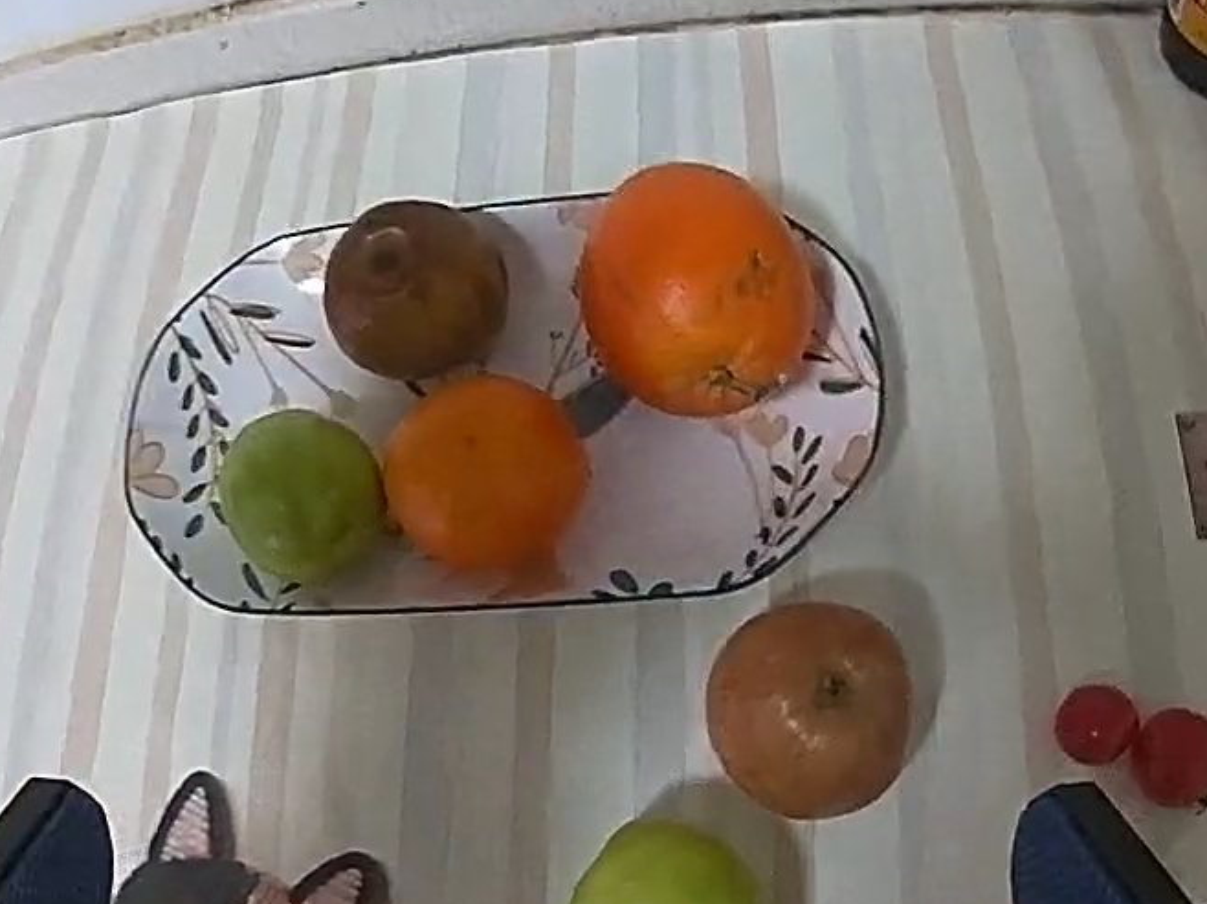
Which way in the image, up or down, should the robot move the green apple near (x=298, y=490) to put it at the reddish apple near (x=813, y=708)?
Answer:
down
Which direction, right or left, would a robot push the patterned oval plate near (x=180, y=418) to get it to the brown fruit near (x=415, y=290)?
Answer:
right
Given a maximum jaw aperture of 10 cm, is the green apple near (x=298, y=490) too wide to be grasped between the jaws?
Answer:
no
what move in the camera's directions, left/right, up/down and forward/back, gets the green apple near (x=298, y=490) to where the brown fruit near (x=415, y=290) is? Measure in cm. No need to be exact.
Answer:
right: 4; up: 7; forward: 2
